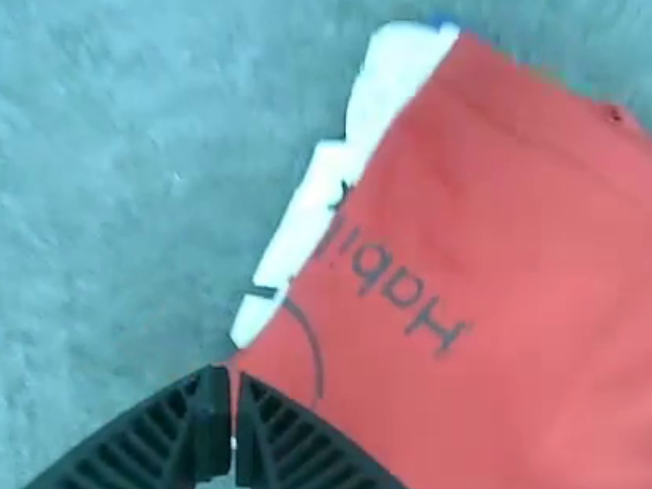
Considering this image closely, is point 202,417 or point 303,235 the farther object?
point 303,235

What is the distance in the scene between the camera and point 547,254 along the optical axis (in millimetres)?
256

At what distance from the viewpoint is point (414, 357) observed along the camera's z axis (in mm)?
253

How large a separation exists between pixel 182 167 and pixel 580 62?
168mm

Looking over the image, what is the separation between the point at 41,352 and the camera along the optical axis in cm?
26.0

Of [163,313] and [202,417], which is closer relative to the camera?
[202,417]

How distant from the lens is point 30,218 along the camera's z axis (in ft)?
0.84

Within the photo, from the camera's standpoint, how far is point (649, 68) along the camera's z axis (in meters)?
0.32

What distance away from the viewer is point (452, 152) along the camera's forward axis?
254 millimetres

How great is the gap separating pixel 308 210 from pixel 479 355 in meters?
0.08

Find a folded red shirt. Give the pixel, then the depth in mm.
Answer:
[517,322], 255 mm

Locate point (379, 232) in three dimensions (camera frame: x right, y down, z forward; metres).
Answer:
(0.019, -0.004, 0.253)

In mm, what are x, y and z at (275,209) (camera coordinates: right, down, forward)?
(-20, -14, 278)

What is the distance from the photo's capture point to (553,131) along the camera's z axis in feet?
0.85

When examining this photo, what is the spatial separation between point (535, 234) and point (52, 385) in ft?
0.60

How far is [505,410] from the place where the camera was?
0.26 m
